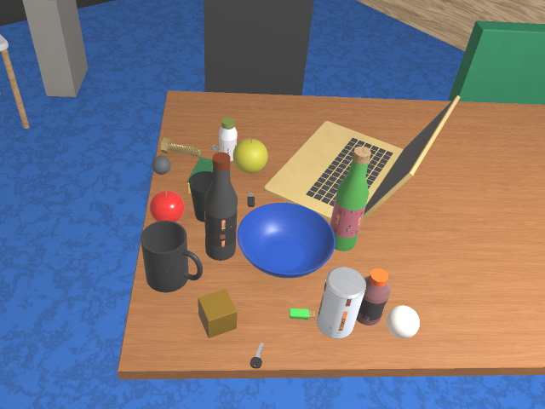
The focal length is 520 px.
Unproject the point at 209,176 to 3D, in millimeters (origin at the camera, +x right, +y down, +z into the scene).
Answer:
(-129, -57, 1075)

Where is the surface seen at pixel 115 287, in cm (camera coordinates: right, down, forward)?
(-59.9, 31.7, 199.2)

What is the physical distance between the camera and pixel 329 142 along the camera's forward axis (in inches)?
51.73

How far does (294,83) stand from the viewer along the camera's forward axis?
2.638 m

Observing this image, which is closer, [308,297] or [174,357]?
[174,357]

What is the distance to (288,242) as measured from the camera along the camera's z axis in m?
1.064

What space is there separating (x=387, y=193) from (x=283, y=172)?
0.294 metres

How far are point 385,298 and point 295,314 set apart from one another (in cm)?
16.0

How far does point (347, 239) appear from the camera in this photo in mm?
1041

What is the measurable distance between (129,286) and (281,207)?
113.0cm

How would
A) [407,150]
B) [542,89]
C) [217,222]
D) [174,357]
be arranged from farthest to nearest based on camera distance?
[542,89]
[407,150]
[217,222]
[174,357]

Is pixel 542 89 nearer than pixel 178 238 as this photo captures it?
No

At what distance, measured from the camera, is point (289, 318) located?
0.932m

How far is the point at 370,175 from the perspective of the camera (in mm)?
1228

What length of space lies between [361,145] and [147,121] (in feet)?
5.769

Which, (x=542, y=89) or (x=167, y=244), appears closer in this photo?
(x=167, y=244)

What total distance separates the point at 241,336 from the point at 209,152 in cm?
51.8

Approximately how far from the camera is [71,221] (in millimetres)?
2227

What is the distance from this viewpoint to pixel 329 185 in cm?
119.1

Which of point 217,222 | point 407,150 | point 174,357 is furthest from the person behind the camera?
point 407,150

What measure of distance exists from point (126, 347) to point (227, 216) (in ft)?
0.920

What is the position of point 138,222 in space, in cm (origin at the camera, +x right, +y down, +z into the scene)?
(-57.8, 7.9, 224.9)

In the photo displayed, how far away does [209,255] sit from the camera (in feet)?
3.346
